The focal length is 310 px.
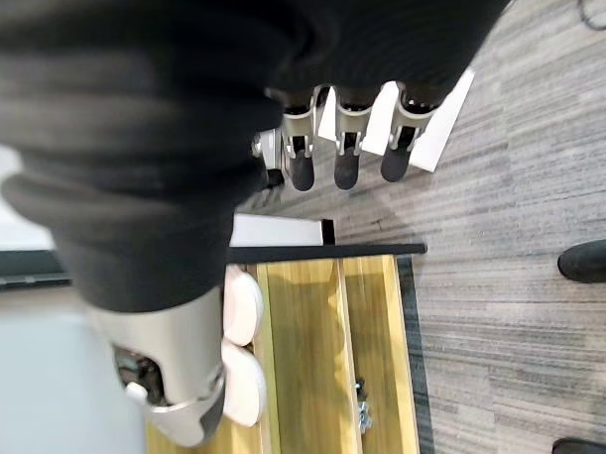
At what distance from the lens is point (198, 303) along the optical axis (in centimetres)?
6.4

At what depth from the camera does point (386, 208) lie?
2.684 feet

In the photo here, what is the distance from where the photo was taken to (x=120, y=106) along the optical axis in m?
0.042

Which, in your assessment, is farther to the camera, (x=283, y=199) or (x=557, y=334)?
(x=283, y=199)

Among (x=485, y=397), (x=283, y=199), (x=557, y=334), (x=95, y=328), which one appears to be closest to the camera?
(x=95, y=328)

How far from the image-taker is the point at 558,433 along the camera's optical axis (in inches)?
21.31

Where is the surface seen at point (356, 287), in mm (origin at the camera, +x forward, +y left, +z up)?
(750, -129, -147)

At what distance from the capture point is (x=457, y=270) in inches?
26.89

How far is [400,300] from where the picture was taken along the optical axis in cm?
68.6

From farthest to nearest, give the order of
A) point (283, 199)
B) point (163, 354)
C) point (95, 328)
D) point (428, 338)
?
point (283, 199) > point (428, 338) > point (95, 328) > point (163, 354)

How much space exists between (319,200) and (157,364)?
0.948m

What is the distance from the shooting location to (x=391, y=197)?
2.654ft

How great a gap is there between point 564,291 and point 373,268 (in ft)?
1.093

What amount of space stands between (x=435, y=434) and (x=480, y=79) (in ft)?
2.523

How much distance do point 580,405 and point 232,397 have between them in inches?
22.78

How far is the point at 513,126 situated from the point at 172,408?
28.99 inches

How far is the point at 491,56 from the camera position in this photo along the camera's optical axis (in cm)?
65.8

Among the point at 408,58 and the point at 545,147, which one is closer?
the point at 408,58

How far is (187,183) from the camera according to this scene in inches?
1.98

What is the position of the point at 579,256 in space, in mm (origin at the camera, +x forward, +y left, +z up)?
(524, -447, -48)

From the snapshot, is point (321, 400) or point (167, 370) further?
point (321, 400)

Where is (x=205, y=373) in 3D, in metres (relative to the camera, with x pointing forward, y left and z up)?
(0.075, 0.024, -0.036)

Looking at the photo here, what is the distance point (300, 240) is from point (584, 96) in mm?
626
